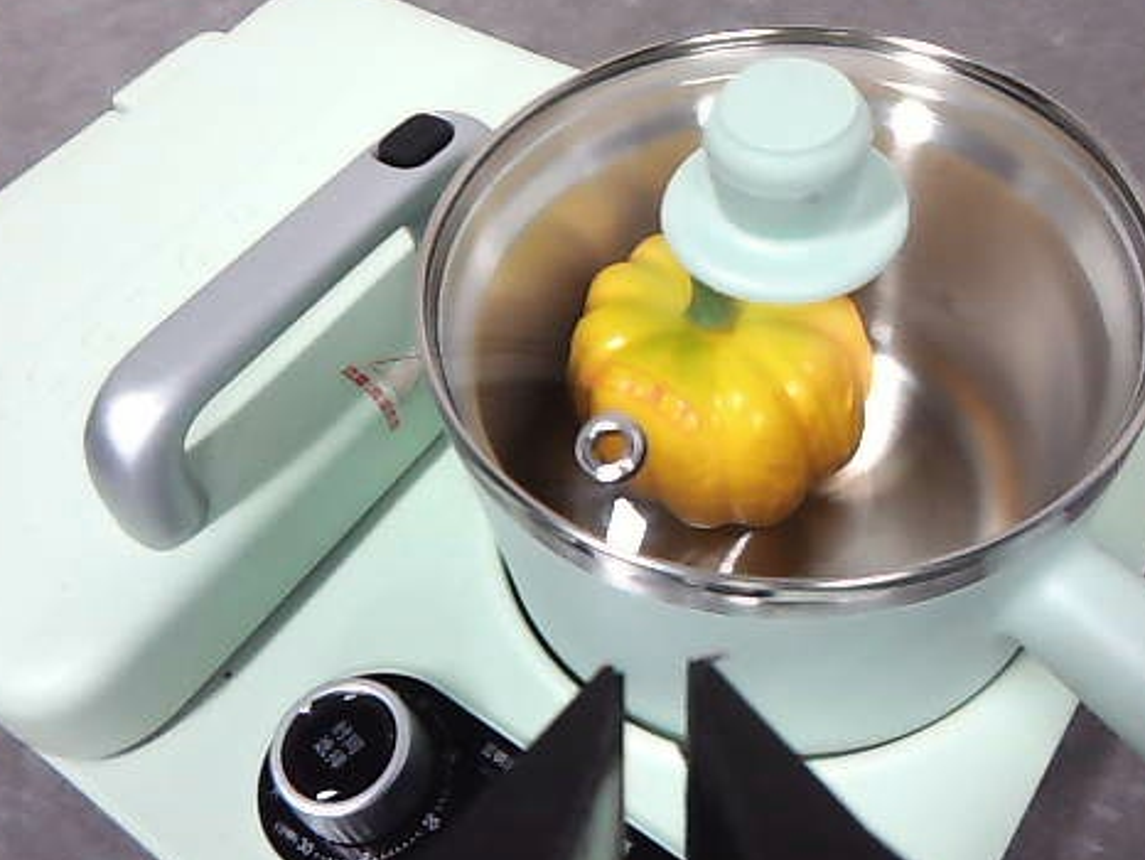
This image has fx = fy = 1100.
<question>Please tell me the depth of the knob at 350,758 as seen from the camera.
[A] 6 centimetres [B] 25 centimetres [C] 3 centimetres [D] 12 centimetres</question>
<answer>[B] 25 centimetres</answer>
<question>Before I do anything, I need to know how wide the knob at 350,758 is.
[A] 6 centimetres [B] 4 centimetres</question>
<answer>[B] 4 centimetres</answer>
